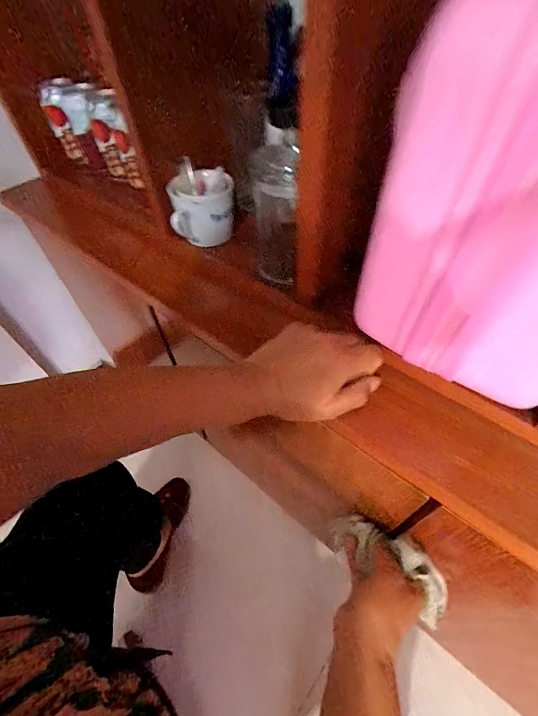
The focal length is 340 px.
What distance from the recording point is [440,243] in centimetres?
20.0

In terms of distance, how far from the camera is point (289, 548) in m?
0.832

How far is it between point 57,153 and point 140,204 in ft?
0.589

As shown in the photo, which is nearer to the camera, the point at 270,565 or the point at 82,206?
the point at 82,206

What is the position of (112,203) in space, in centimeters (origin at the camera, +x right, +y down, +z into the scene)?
(-29.3, -29.0, 63.3)

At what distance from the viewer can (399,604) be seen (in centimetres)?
30.7

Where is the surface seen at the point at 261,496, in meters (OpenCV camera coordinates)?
(-0.021, 0.371, 0.906)

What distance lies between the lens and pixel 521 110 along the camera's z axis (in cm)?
14.1

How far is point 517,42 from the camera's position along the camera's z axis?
132 mm

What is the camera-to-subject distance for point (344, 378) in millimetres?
293

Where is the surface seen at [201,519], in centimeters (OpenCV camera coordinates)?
(-17.4, 41.8, 87.3)

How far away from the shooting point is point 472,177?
0.545 ft

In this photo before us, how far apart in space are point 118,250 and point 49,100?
27.0cm

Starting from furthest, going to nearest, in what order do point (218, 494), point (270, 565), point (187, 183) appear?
point (218, 494)
point (270, 565)
point (187, 183)

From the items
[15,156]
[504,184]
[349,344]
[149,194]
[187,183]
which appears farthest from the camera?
[15,156]

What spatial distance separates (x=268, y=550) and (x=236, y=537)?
0.084 metres

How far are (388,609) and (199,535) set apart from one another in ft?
2.161

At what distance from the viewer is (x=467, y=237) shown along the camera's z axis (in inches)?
7.35

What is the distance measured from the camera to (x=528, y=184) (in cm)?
15.5

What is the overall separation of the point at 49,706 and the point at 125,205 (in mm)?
667

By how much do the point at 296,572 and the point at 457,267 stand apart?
81.4 cm

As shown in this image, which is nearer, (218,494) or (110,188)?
(110,188)
